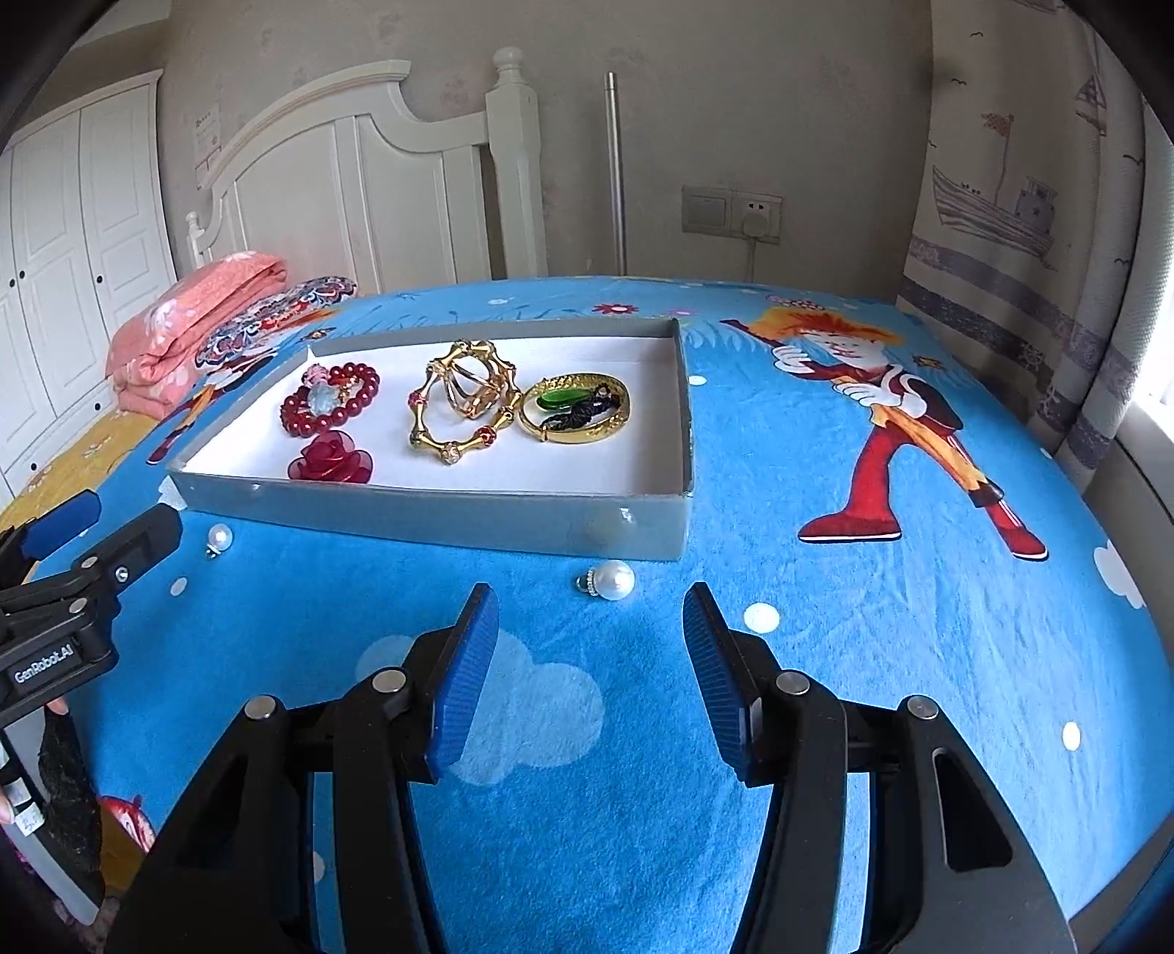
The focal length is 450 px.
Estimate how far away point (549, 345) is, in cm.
28.8
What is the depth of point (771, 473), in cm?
20.0
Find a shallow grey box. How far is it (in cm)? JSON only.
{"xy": [577, 525], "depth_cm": 15.4}
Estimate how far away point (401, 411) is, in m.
0.260
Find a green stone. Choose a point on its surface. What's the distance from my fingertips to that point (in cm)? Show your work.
Where the fingertips would meet: at (594, 610), depth ≈ 12.9 cm
Green stone: at (560, 398), depth ≈ 24.2 cm
Forward = object depth - fingertip depth = 24.2 - 12.9 = 11.3 cm
Right of the fingertips ≈ -1.8 cm
Down from the fingertips ≈ -8.3 cm
Total distance = sqrt(forward^2 + right^2 + down^2) = sqrt(11.3^2 + (-1.8)^2 + (-8.3)^2) = 14.1 cm
